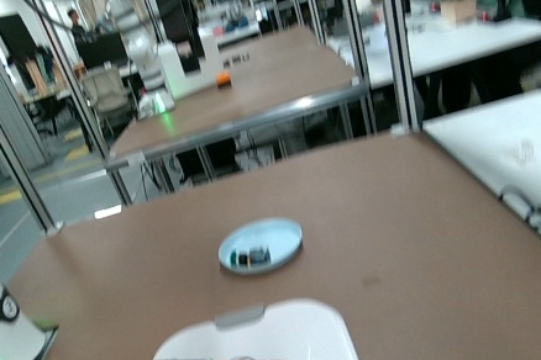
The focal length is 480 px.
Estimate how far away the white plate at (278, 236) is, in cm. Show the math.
Physical span ≈ 18.1 cm
Edge pixels: (220, 260), (301, 233)
Span in the image = √((301 - 220)² + (260 - 233)²) = 85 px
Depth = focal length × physical span / span in the image = 480 × 18.1 / 85 = 102.2 cm
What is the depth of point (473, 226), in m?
0.877
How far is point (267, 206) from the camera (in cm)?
120.9
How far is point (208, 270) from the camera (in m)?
1.033
